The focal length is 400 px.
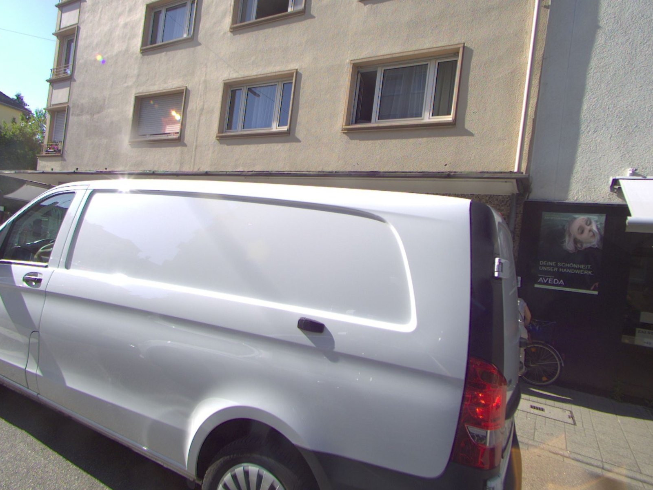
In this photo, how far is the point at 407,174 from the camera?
22.4 ft

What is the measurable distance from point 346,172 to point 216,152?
3872mm

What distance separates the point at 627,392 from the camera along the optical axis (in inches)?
237

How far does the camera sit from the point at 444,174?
646 centimetres

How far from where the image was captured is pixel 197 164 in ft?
35.3

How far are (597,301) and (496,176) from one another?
245 centimetres

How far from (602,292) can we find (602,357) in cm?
93

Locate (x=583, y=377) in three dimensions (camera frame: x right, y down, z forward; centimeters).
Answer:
(390, 195, 631)

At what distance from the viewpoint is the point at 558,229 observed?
6687 mm

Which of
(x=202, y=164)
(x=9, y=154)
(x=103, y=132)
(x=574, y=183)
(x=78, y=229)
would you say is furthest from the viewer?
(x=9, y=154)

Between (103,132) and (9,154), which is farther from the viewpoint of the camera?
(9,154)

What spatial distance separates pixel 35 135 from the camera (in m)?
37.7

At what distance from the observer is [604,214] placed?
638 cm

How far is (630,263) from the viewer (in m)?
6.18

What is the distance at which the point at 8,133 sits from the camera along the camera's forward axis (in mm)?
33232

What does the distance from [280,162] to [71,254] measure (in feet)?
23.2

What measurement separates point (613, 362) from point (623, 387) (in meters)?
0.34

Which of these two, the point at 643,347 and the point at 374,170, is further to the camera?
the point at 374,170

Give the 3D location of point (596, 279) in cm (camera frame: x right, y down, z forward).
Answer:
(411, 52, 638)

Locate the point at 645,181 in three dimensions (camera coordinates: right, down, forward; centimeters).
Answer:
(453, -86, 603)

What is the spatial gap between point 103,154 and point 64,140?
2518 millimetres

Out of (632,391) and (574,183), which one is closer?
(632,391)

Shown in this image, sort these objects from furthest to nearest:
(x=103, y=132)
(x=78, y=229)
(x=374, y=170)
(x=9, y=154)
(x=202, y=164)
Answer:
(x=9, y=154)
(x=103, y=132)
(x=202, y=164)
(x=374, y=170)
(x=78, y=229)
